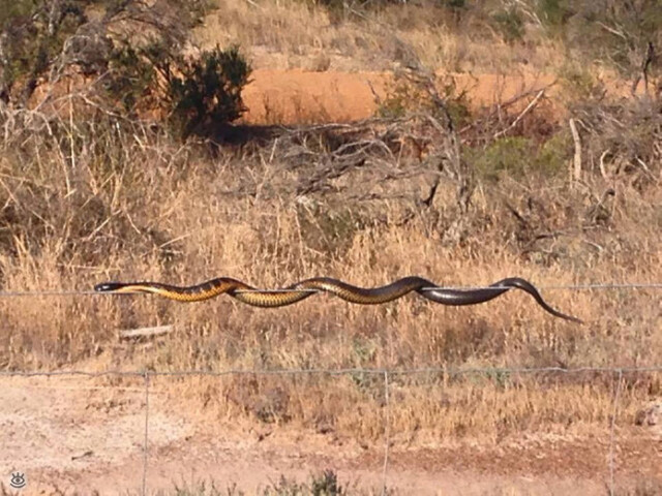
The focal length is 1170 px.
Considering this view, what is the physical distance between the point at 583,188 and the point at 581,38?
7.27 m

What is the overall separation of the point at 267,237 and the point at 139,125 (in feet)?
9.04

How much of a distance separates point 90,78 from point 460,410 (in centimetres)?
778

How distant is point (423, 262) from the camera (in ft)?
28.1

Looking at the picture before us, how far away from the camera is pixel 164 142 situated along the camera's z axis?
10.9 meters

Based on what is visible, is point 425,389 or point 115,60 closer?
point 425,389

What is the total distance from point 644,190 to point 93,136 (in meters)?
4.86

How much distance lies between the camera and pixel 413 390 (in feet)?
22.4

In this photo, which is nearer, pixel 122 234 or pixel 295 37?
pixel 122 234

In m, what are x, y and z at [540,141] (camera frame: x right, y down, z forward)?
(2.61, -1.33, 14.54)

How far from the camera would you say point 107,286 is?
6.04m

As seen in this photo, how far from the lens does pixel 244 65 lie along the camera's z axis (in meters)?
16.6

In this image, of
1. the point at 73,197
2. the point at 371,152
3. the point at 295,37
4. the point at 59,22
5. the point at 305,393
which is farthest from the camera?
the point at 295,37

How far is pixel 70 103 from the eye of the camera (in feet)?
33.6

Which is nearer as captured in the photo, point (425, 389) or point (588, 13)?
point (425, 389)

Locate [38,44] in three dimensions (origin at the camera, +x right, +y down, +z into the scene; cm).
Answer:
(-311, -217, 1245)

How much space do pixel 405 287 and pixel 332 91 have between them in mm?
13860

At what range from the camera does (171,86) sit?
1481 cm

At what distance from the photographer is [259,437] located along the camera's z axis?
6480mm

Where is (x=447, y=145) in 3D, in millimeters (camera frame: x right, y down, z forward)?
(984, -870, 9883)

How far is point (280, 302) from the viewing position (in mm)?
6207

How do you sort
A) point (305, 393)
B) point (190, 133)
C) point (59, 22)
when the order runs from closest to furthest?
point (305, 393)
point (59, 22)
point (190, 133)

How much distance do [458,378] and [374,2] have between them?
2064 cm
